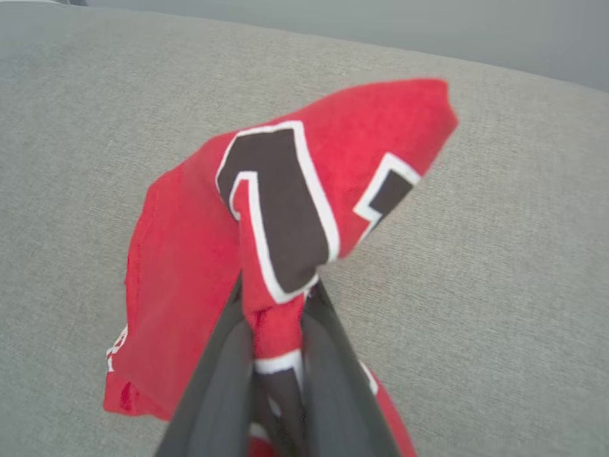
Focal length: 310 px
- The surface at <415, 35> is it farther from camera than the surface at <504, 360>?
1) No 2) Yes
- 2)
- From this vantage point, how far off is the surface at <199, 121>?
1) 516 mm 2) 292 mm 3) 165 mm
- 2)
- Estimate depth: the surface at <592, 160>.
1) 289 mm 2) 512 mm
- 1)
